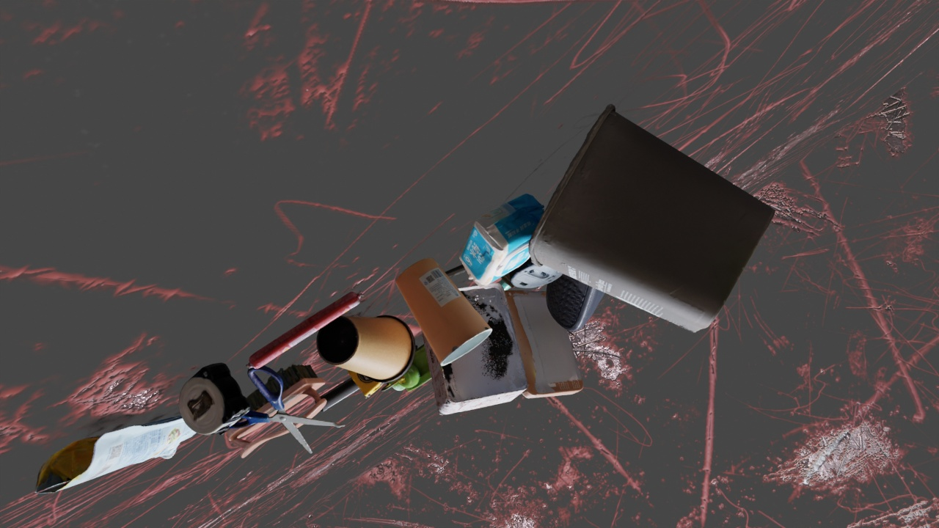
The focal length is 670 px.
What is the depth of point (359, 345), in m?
0.833
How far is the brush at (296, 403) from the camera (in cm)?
89.7
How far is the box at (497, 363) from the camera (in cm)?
105.6
